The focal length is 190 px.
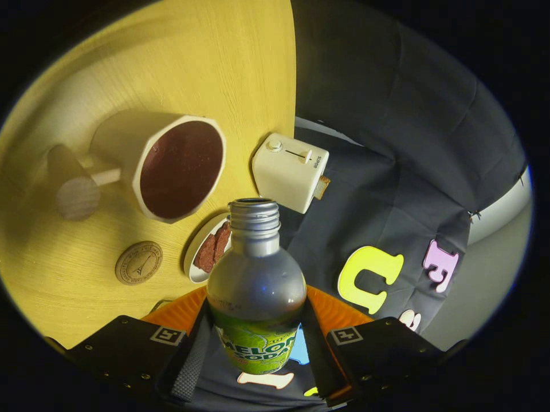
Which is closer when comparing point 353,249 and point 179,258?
point 179,258

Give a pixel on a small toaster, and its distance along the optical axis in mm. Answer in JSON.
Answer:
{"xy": [290, 171], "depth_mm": 405}

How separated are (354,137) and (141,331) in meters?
1.051

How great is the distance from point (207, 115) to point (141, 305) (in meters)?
0.414

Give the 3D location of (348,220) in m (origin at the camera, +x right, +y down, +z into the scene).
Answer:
(0.318, 0.070, 0.772)

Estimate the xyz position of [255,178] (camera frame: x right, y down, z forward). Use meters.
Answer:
(-0.049, -0.079, 0.465)

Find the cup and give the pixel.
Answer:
(164, 165)

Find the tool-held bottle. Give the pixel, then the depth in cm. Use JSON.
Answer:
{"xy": [255, 286], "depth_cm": 9.0}

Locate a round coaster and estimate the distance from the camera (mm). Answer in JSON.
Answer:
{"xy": [139, 262], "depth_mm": 219}

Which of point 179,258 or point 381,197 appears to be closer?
point 179,258

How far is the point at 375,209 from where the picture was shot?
79.6cm

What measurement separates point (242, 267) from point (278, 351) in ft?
0.299

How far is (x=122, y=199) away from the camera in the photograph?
163mm

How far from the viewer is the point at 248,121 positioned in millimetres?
330

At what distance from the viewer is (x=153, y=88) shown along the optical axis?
12.7 cm

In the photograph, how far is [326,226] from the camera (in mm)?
758

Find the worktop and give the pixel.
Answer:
[187, 63]

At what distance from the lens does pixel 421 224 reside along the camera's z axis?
0.780 m

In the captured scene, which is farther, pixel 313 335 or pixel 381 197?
pixel 381 197

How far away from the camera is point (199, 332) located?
7.3cm

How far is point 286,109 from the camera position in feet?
1.475

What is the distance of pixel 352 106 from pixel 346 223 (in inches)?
23.55
